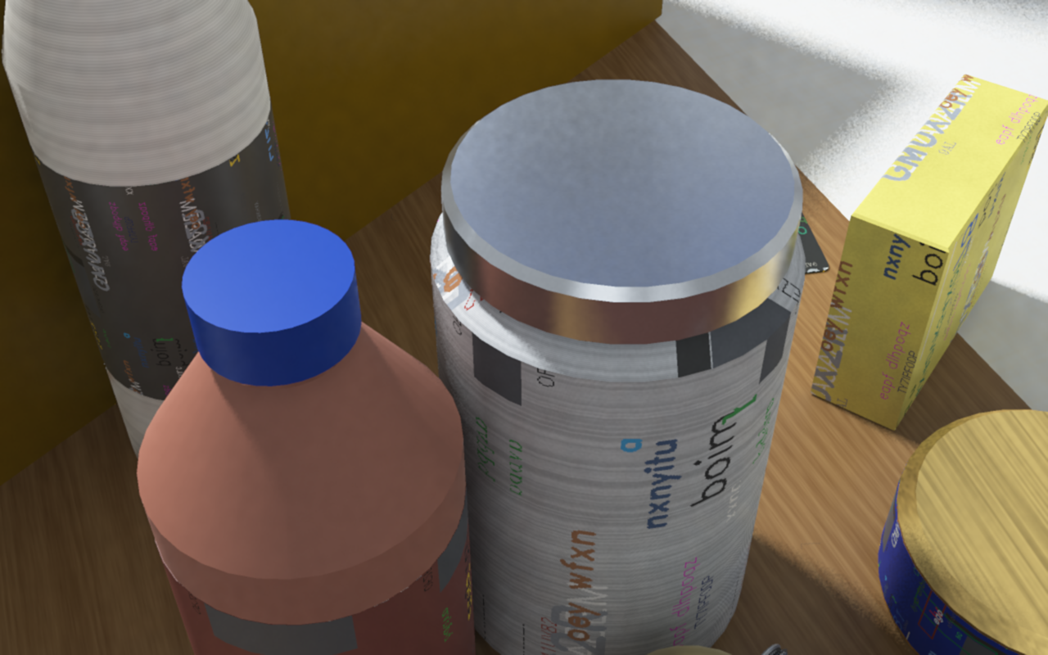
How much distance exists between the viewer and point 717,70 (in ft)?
1.785

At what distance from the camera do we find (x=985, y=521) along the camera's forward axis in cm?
32.1

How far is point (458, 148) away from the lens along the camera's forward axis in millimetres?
262

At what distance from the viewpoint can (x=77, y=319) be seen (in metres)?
0.371

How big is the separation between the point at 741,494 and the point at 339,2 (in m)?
0.215

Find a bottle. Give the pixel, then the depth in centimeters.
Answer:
(305,465), 22.3 centimeters

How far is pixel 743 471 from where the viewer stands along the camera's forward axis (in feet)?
0.909

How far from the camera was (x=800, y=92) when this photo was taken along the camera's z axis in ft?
1.741

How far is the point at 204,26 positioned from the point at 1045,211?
0.332m

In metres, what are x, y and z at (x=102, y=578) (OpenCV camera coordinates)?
(-0.119, 0.071, 0.351)

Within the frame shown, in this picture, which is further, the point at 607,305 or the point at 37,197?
the point at 37,197

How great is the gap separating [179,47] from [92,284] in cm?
7.6

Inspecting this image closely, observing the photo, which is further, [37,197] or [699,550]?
[37,197]

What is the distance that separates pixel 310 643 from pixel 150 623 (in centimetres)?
11.8

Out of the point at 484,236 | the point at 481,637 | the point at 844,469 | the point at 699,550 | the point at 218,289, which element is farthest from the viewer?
the point at 844,469

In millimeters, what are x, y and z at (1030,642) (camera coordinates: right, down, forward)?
(121, 75, 297)

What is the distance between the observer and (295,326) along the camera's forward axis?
208 mm

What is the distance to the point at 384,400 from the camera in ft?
0.759
